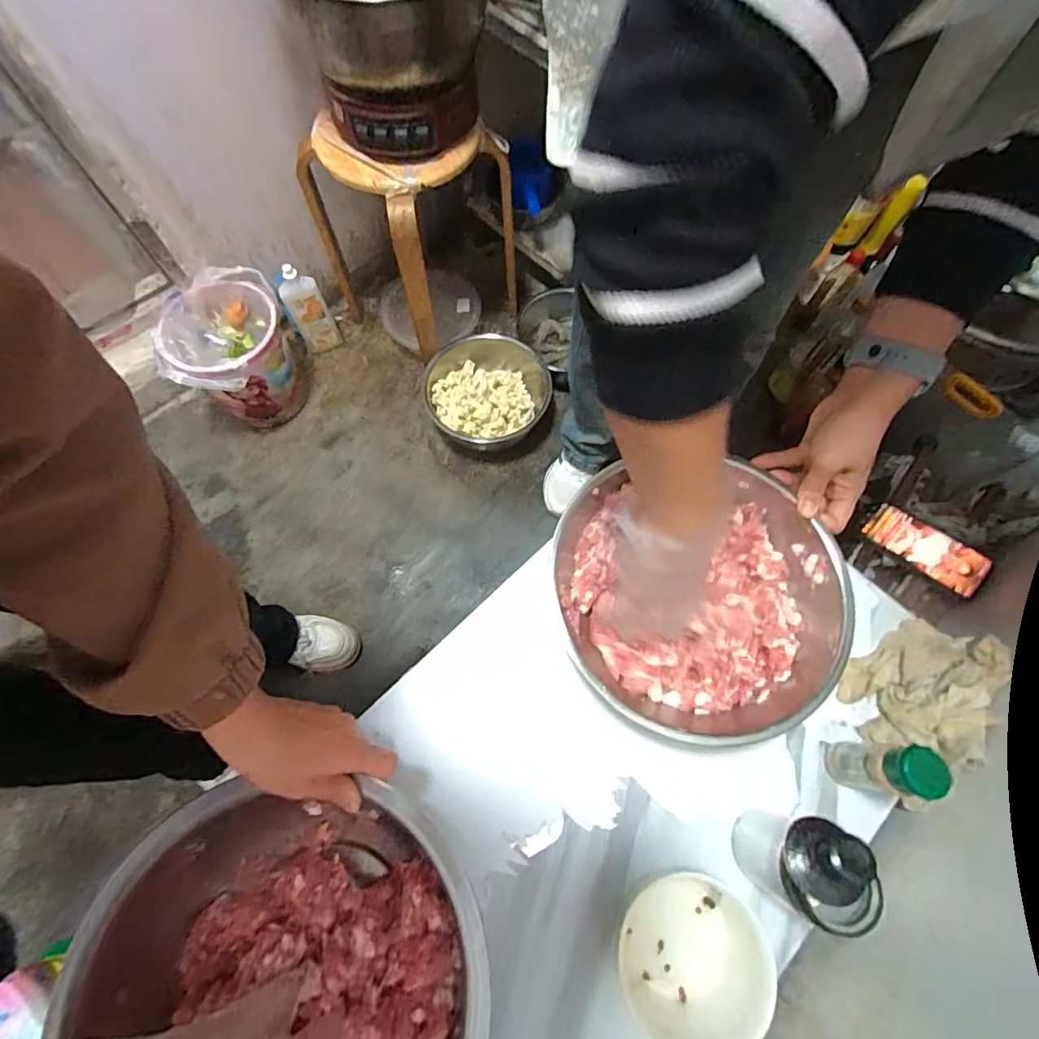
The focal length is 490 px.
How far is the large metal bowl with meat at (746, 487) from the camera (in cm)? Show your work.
Edges: (556, 595), (853, 595)
Physical size parallel to the image plane ≈ 28.4 cm
Size in pixels = 853 − 556 = 297 px
Distance = focal length × physical size / size in pixels = 490 × 28.4 / 297 = 46.9 cm
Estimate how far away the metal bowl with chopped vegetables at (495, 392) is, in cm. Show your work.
Edges: (423, 391), (551, 391)
Physical size parallel to the image plane ≈ 28.1 cm
Size in pixels = 551 − 423 = 128 px
Distance = focal length × physical size / size in pixels = 490 × 28.1 / 128 = 107.6 cm
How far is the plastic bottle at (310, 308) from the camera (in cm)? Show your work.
Edges: (284, 264), (329, 351)
Physical size parallel to the image plane ≈ 21.3 cm
Size in pixels = √((329 − 284)² + (351 − 264)²) = 98 px
Distance = focal length × physical size / size in pixels = 490 × 21.3 / 98 = 106.5 cm
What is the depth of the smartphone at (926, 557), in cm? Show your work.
Edges: (868, 517), (983, 583)
Physical size parallel to the image plane ≈ 18.2 cm
Size in pixels = √((983 − 868)² + (583 − 517)²) = 133 px
Distance = focal length × physical size / size in pixels = 490 × 18.2 / 133 = 67.1 cm
